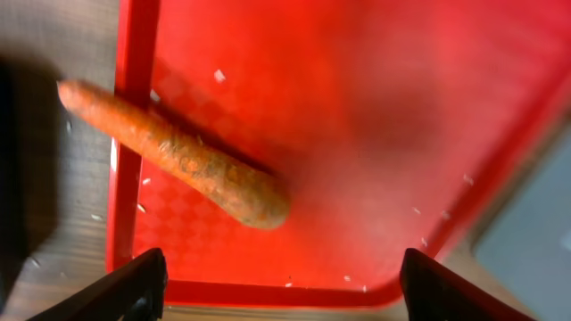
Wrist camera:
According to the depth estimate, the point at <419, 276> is 8.3 centimeters from the camera.
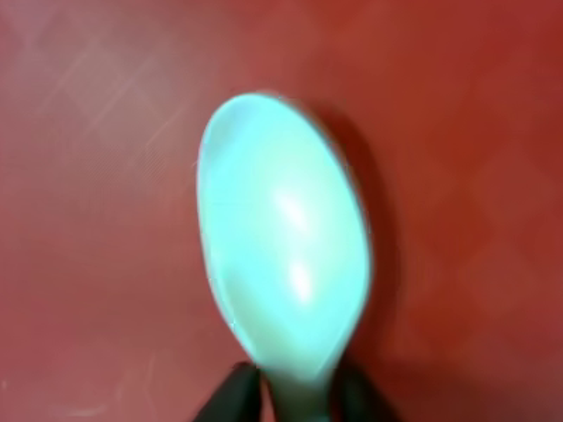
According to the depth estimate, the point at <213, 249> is 9.5 centimeters from the camera.
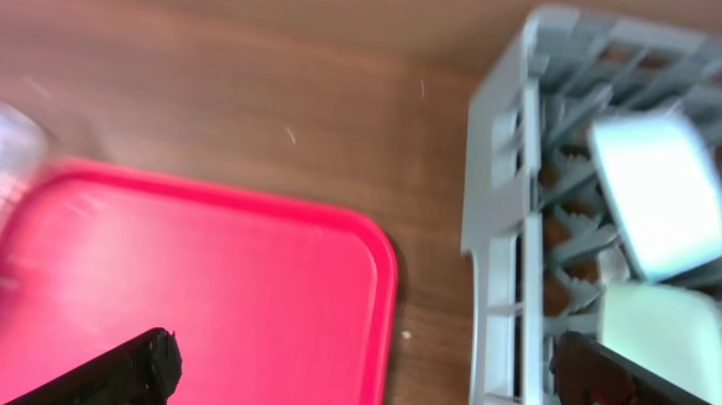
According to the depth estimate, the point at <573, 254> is 27.8 centimeters from the camera.
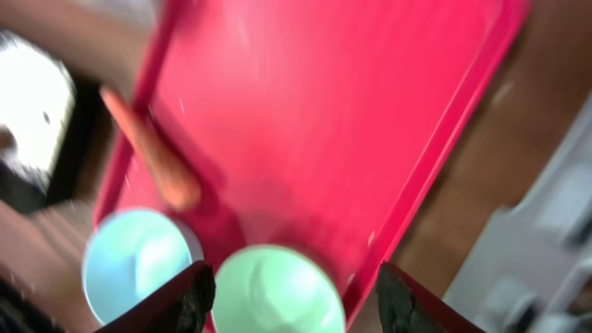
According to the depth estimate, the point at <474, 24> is 23.3 centimeters from the camera.
